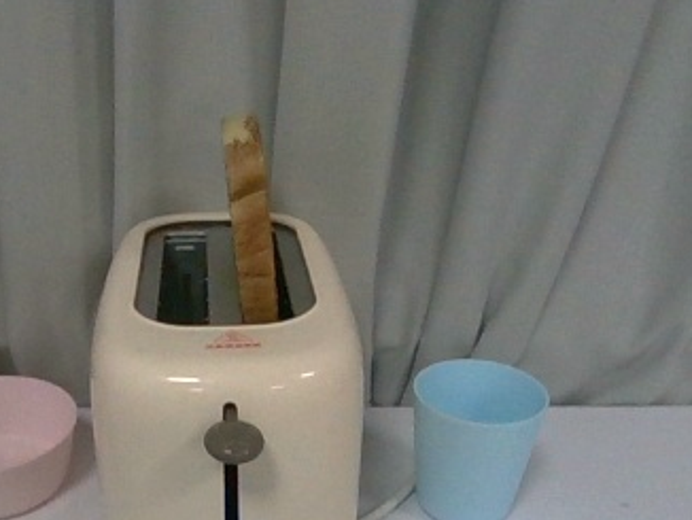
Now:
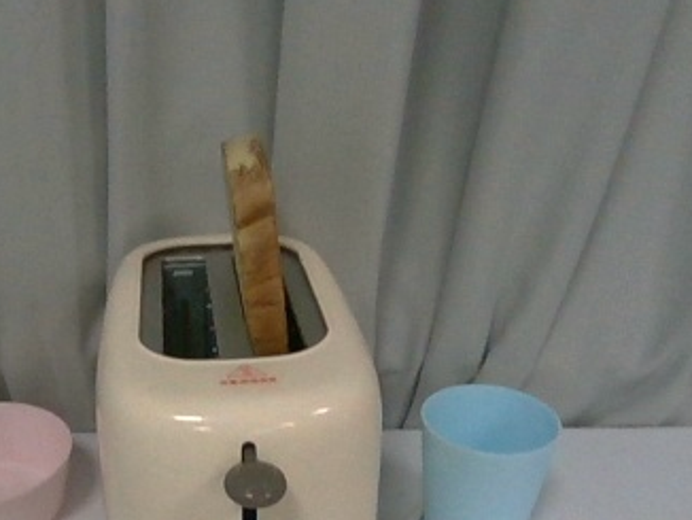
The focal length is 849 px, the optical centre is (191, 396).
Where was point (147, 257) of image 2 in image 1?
[150, 232]
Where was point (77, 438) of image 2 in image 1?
[83, 412]
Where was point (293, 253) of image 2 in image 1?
[291, 229]
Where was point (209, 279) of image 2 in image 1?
[208, 253]
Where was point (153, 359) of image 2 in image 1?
[145, 325]
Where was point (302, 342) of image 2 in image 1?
[291, 312]
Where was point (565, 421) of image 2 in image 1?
[557, 398]
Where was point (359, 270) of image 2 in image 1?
[356, 248]
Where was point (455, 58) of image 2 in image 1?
[450, 40]
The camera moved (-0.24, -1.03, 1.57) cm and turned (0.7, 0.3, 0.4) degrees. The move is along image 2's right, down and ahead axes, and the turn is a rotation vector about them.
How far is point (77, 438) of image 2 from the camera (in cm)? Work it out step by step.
Match in image 1: (83, 412)
Lens distortion: small
Corrected for the turn = (83, 412) rotated by (-0.7, -0.3, -0.4) degrees = (79, 423)
Shift in y = 423 - 438 = -15 px
Pixels from centre = 423 - 396 = 27 px
Depth = (focal length * move down - pixels from centre * move ahead) / shift = (849 * (-1.03) - 27 * 1.57) / (-15) = (-874.47 - 42.39) / (-15) = -916.86 / (-15) = 61.1 cm
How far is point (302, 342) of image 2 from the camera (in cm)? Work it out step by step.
Match in image 1: (291, 312)
Lens distortion: small
Corrected for the turn = (291, 312) rotated by (-0.7, -0.3, -0.4) degrees = (286, 322)
Shift in y = 322 - 342 = -20 px
Pixels from centre = 322 - 396 = -74 px
Depth = (focal length * move down - pixels from centre * move ahead) / shift = (849 * (-1.03) - (-74) * 1.57) / (-20) = (-874.47 - (-116.18)) / (-20) = -758.29 / (-20) = 37.9 cm
